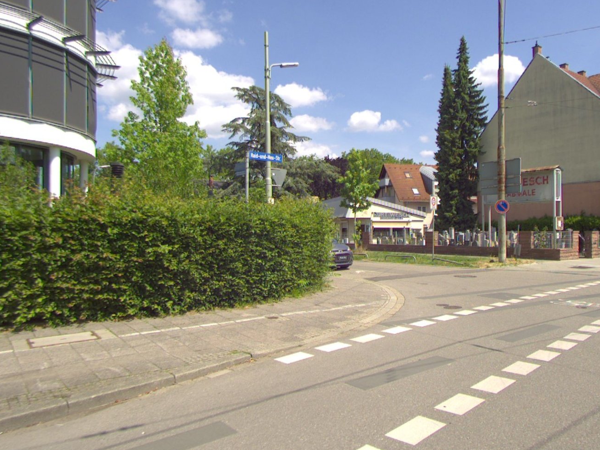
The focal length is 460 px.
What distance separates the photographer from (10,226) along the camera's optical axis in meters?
6.62

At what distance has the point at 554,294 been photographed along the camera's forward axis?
10341mm

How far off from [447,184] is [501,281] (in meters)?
30.5

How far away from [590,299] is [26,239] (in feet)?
35.1

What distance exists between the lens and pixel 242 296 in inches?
348

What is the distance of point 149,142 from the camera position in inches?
724

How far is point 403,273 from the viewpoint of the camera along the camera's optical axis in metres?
15.4

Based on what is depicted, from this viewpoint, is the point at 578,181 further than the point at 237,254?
Yes

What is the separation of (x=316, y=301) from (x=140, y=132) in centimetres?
1213

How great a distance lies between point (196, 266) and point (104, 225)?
1.64m

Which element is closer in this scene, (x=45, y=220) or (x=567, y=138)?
(x=45, y=220)

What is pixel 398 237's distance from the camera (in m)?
37.3

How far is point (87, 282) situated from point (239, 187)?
206 ft

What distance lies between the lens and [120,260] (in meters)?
7.49

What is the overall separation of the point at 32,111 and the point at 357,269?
1168cm

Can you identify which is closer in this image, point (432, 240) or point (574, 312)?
point (574, 312)

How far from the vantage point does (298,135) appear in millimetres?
79340

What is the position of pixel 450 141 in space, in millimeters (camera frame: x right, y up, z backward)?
(14101, 7530, -42364)

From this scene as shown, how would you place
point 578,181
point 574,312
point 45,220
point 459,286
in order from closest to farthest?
1. point 45,220
2. point 574,312
3. point 459,286
4. point 578,181

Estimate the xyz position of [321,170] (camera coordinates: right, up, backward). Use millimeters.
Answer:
(3493, 8551, -74719)

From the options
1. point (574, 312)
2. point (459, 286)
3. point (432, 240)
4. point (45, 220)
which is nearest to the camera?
point (45, 220)

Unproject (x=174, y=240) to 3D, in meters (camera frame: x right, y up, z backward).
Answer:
(-2.14, -0.25, -7.90)

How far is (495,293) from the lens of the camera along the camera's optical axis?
10.6m
